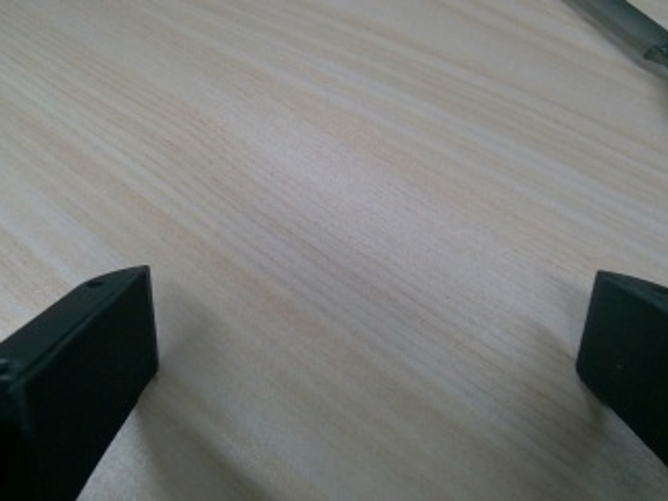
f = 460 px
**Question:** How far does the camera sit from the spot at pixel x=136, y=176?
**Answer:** Its depth is about 11.9 cm.

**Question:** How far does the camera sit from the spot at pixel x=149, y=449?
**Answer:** Its depth is about 8.9 cm.

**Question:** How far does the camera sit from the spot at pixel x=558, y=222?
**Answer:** Its depth is about 11.6 cm.

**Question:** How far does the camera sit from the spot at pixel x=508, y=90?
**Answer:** Its depth is about 13.7 cm.

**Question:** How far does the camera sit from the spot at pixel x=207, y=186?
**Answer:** Its depth is about 11.8 cm.

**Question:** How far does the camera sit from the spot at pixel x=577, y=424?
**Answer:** Its depth is about 9.4 cm.

